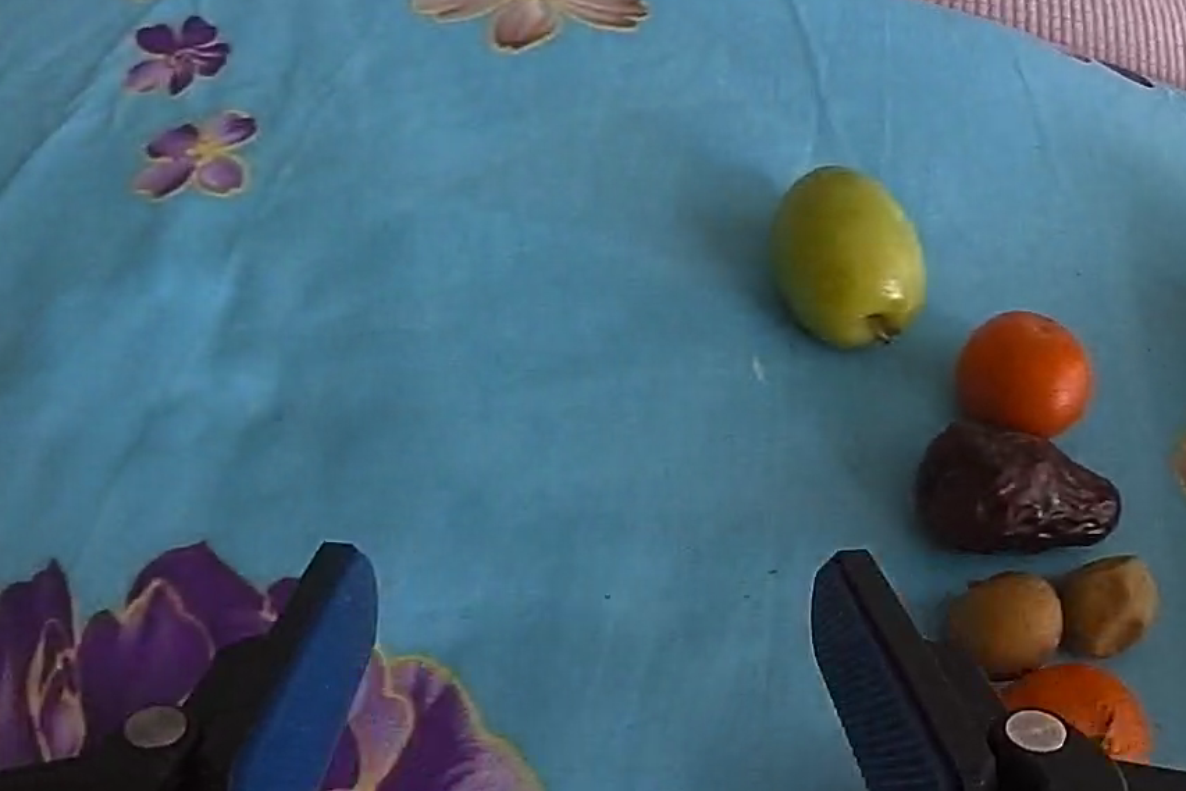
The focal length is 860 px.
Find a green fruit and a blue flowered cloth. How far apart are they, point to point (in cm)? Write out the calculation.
Green fruit: at (846, 248), depth ≈ 20.4 cm
Blue flowered cloth: at (227, 248), depth ≈ 22.7 cm
Offset in the image plane ≈ 16.7 cm
Depth offset = 22.7 − 20.4 = 2.3 cm
Total distance = √(offset in the image plane² + depth offset²) = √(16.7² + 2.3²) = 16.9 cm
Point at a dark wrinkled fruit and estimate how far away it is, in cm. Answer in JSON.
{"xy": [992, 492], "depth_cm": 16.7}
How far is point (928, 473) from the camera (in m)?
0.182
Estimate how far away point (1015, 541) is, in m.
0.171
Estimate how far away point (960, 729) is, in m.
0.075
